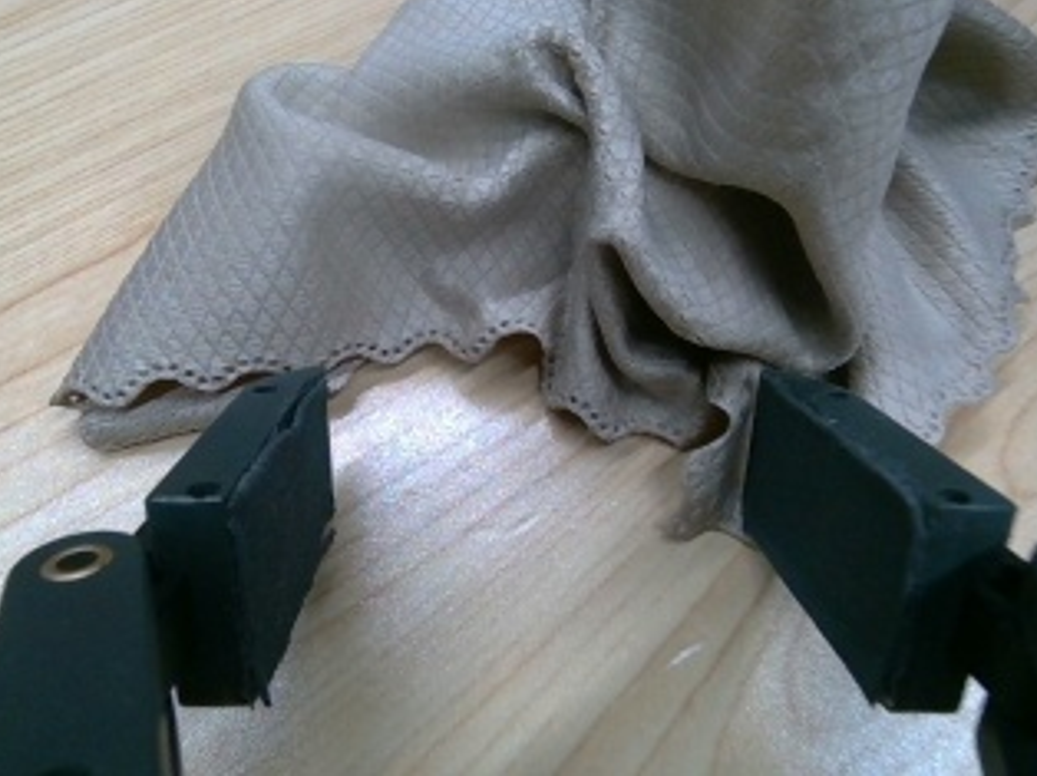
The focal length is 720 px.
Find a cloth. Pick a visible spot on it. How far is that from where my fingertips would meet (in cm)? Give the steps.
Where the fingertips would meet: pixel (530, 427), depth ≈ 11.4 cm
Cloth: pixel (685, 176), depth ≈ 9.4 cm
Ahead = object depth − fingertip depth = 9.4 − 11.4 = -2.0 cm
Right of the fingertips ≈ 1.9 cm
Down from the fingertips ≈ -3.4 cm
Distance = √(ahead² + right² + down²) = √((-2.0)² + 1.9² + (-3.4)²) = 4.4 cm
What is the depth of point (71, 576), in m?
0.06
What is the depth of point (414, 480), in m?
0.11
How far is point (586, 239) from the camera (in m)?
0.09
